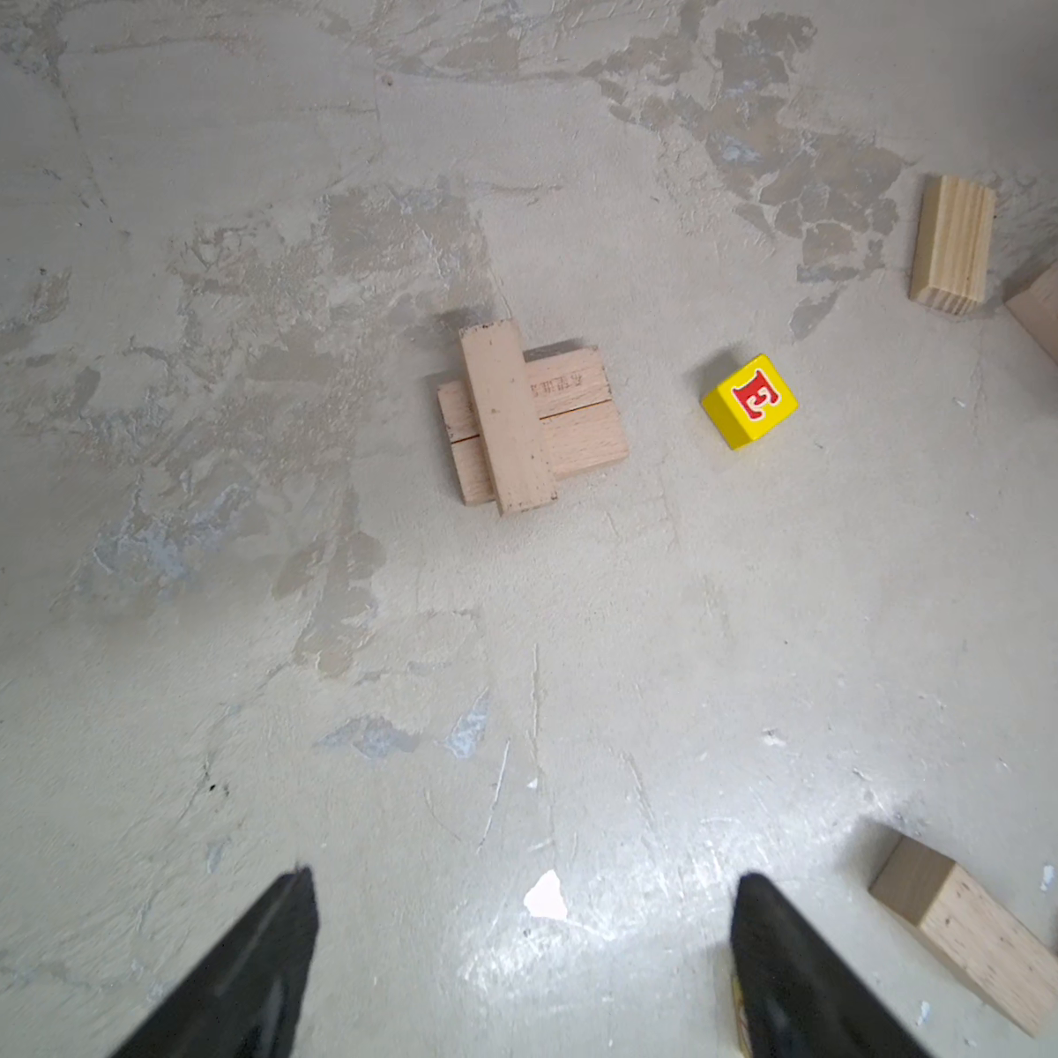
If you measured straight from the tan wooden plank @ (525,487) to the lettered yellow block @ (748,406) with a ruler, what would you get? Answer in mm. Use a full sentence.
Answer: distance from the tan wooden plank @ (525,487) to the lettered yellow block @ (748,406) is roughly 108 millimeters
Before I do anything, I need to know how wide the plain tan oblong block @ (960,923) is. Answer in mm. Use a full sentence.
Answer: The width of the plain tan oblong block @ (960,923) is 31 millimeters.
